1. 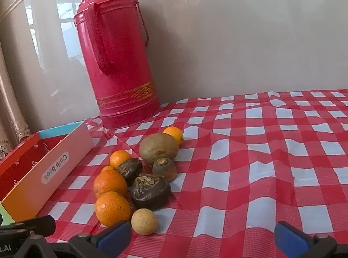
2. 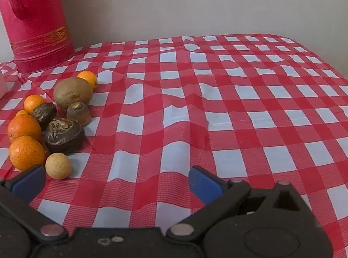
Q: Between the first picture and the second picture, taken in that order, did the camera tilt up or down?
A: Down.
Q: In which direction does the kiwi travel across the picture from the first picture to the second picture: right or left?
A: Left.
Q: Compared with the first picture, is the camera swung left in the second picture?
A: No.
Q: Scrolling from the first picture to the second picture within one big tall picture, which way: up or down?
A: Down.
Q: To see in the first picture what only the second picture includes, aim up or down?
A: Down.
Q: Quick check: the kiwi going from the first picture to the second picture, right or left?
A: Left.
